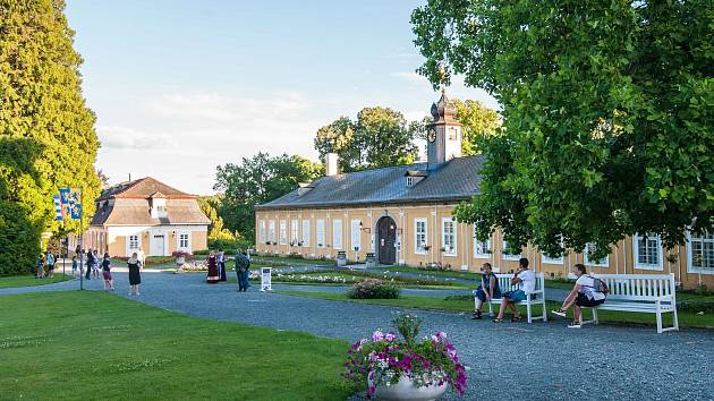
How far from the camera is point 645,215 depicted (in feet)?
42.9

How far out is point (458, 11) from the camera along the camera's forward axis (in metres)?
20.8

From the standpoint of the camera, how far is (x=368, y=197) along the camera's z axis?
138 feet

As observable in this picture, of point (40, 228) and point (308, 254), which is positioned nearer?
point (40, 228)

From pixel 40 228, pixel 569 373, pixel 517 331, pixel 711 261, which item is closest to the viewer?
pixel 569 373

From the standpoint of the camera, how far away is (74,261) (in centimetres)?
3700

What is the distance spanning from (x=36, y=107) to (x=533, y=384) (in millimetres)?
38034

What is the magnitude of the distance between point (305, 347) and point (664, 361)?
536cm

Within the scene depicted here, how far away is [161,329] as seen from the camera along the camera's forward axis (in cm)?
1320

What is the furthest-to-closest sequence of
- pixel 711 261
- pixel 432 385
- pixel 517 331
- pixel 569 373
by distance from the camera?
pixel 711 261 > pixel 517 331 > pixel 569 373 > pixel 432 385

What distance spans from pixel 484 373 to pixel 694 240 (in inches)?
675

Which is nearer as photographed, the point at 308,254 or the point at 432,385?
the point at 432,385

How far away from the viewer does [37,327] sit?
14.4 meters

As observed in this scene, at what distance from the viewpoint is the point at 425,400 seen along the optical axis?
6539mm

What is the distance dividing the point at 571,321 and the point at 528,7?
6.63 meters

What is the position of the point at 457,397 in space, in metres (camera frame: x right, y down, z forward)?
(1.15, 2.26, 7.31)

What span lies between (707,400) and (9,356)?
402 inches

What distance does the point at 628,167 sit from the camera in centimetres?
1221

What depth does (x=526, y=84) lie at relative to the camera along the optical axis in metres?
12.2

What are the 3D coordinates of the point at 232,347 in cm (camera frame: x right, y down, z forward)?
(-206, 243, 1052)

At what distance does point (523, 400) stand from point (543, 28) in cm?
799

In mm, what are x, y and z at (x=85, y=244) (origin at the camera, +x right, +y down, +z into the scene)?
(-26528, 4264, 62094)

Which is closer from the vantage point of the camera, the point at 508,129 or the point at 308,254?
the point at 508,129
